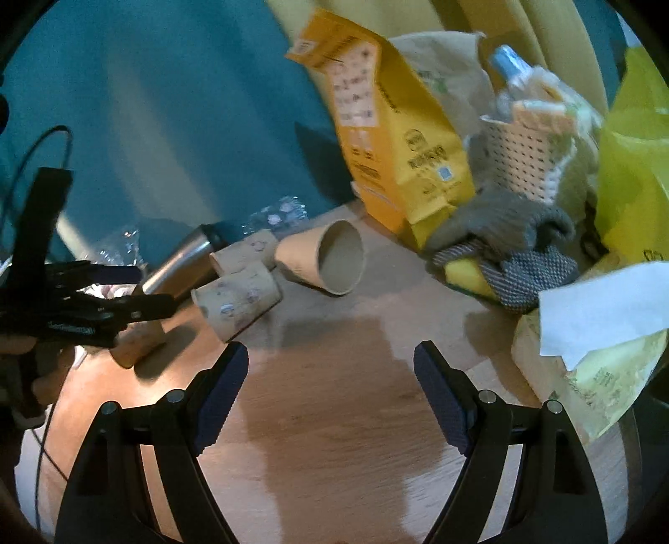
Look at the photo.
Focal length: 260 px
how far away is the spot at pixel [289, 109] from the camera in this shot 35.4 centimetres
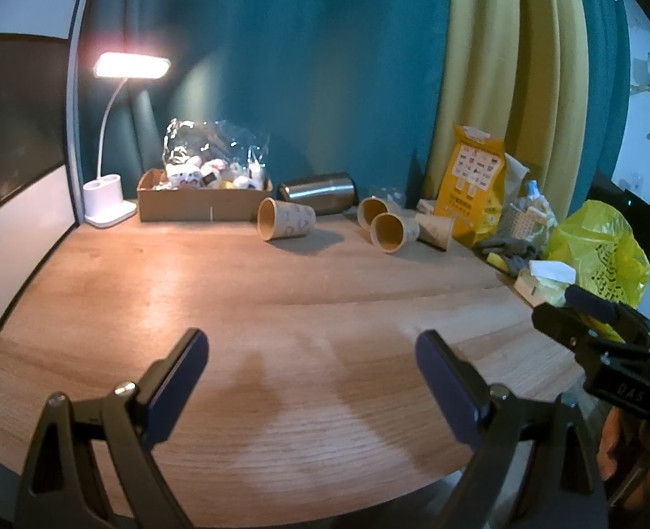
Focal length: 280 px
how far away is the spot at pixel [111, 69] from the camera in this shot 24.4 centimetres
